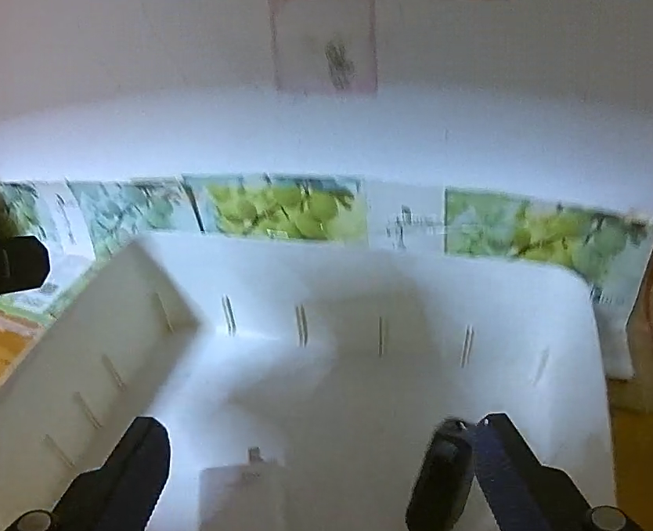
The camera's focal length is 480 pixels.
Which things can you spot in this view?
I can see a white plastic container, black gripper parts, printed sheets with green pictures, a pale wall and a pinkish patch on it with a dark smudge.
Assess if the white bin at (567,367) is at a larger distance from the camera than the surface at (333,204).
no
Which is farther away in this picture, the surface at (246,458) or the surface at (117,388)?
surface at (117,388)
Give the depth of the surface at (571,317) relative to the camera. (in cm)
25.3
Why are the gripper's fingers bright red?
They aren't red; the fingers are black.
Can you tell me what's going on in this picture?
A robot's or hand-held gripper's dark jaws reach over a white plastic bin that stands against a pale wall, with printed sheets showing green fruit or leaves behind it.
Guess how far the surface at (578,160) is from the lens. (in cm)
27.5
